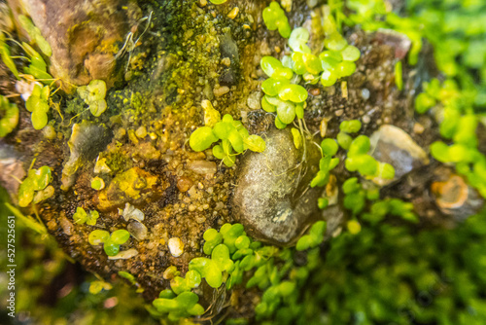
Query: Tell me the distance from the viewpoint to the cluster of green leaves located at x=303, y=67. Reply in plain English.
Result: 0.04 m.
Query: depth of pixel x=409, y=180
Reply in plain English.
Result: Roughly 0.05 m from the viewpoint.
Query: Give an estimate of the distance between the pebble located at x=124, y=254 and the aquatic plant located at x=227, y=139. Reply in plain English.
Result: About 0.02 m apart.
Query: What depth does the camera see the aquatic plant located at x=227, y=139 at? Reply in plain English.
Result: 0.04 m.
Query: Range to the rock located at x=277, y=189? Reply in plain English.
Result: Somewhere near 0.04 m.
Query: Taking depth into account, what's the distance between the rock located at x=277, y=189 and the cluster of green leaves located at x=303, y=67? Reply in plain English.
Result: About 0.02 m.
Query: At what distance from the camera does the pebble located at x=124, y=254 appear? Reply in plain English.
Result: I'd estimate 0.04 m.
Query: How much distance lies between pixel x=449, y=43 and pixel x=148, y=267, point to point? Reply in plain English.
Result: It comes to 0.06 m.
